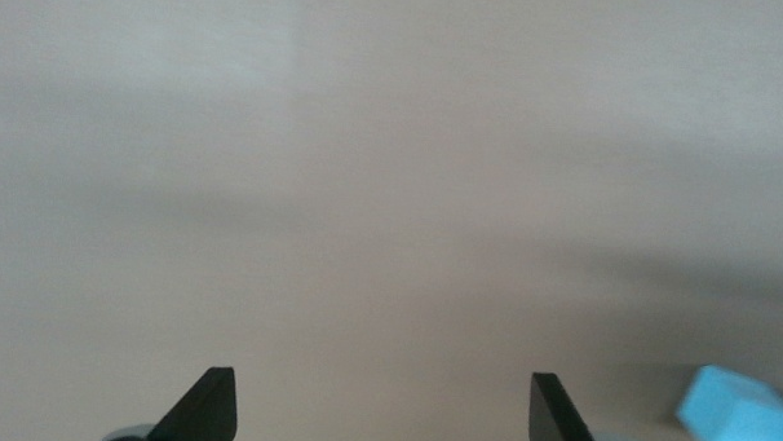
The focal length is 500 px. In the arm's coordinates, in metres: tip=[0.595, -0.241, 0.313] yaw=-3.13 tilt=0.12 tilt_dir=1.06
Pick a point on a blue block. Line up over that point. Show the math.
Blue block: pixel (739, 418)
Spot straight below the gripper: (423, 214)
Error right in the image ~ 0.278 m
Error up in the image ~ -0.175 m
Image right, in the arm's axes = (cos(yaw), sin(yaw)) = (cos(-3.13), sin(-3.13)) = (-1.000, -0.012)
Image up, in the arm's axes = (-sin(yaw), cos(yaw)) = (0.012, -1.000)
Move = error right * image right + error up * image up = 0.278 * (-1.000, -0.012) + (-0.175) * (0.012, -1.000) = (-0.280, 0.172) m
Target = tip + move = (0.595, -0.241) + (-0.280, 0.172) = (0.315, -0.069) m
Distance to move = sqrt((-0.280)**2 + 0.172**2) = 0.329 m
Already lined up (within 0.02 m)? 0.329 >= 0.02, so no
